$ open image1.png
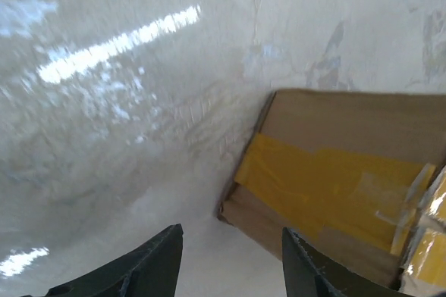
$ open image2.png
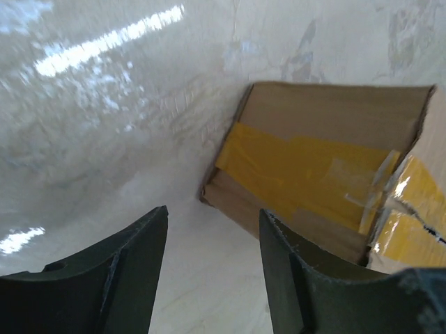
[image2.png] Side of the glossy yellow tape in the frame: right.
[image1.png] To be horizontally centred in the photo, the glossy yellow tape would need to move left.
